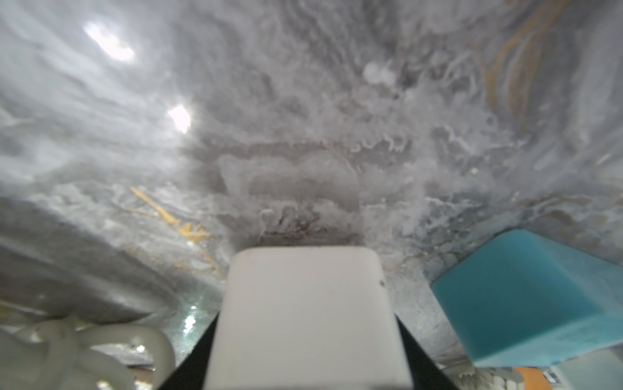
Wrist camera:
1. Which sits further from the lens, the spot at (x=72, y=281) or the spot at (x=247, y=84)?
the spot at (x=72, y=281)
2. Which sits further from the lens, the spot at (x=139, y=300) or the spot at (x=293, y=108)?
the spot at (x=139, y=300)
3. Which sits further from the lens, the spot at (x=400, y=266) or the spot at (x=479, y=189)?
the spot at (x=400, y=266)
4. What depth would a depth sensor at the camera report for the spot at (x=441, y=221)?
8.2 centimeters
